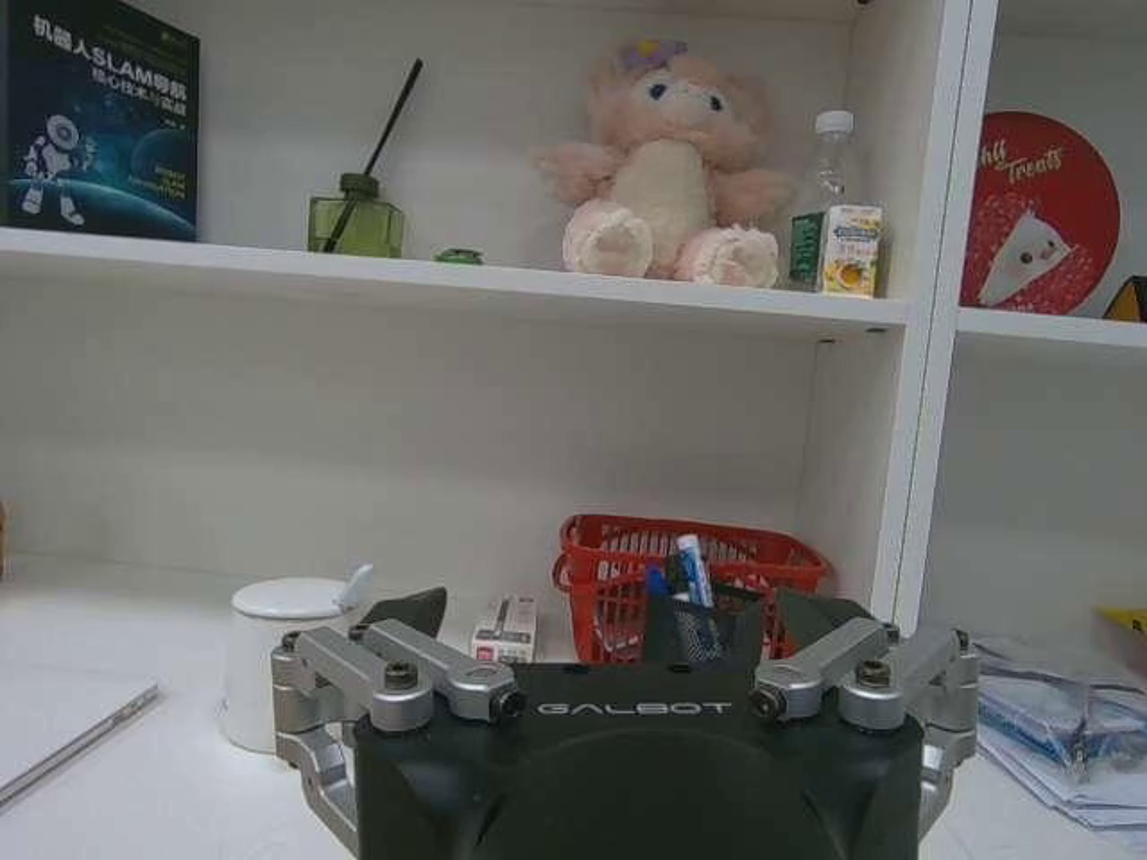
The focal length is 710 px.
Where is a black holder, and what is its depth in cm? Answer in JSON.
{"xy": [690, 635], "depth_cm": 50.4}
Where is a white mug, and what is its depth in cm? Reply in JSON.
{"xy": [273, 608], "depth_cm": 45.3}
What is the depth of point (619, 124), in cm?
67.7
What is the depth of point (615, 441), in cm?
78.3
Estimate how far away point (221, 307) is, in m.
0.791
